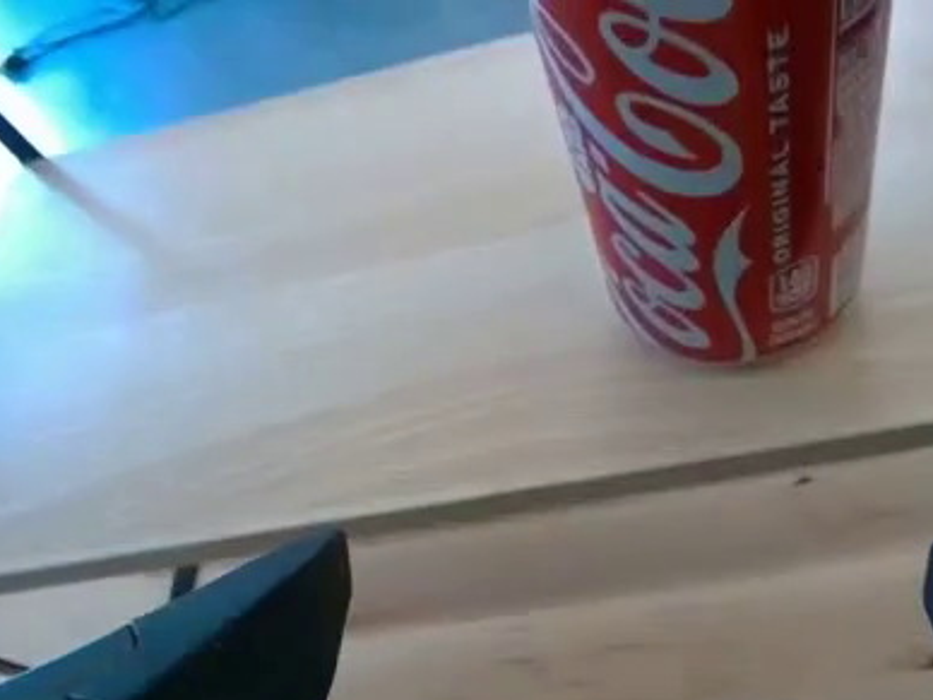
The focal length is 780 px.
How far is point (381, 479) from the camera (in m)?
0.21
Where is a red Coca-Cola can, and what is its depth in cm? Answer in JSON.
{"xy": [715, 92], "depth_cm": 12.9}
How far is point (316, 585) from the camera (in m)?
0.09
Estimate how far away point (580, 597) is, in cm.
33.2
